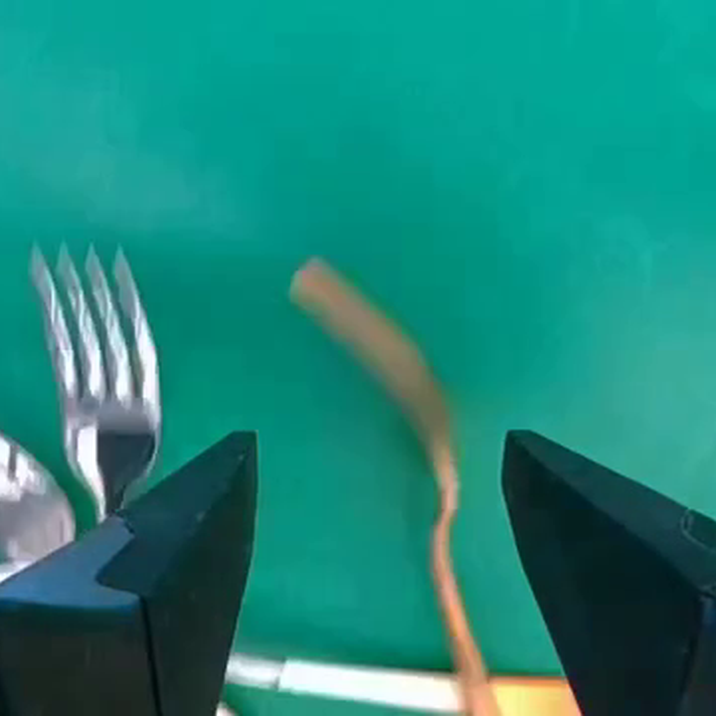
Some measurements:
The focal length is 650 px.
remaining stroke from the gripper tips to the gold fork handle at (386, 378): 3 centimeters
